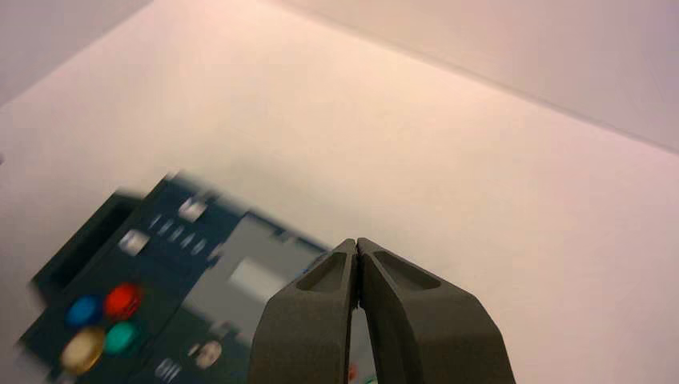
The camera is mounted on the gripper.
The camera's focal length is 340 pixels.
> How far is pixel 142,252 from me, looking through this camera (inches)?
13.5 inches
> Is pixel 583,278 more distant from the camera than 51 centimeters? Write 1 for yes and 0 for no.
0
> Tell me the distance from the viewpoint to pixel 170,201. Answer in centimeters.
37.0 centimeters
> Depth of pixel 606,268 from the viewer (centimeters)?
39.8 centimeters
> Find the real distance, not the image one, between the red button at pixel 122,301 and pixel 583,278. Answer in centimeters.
49.2 centimeters
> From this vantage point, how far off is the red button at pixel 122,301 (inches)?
12.2 inches
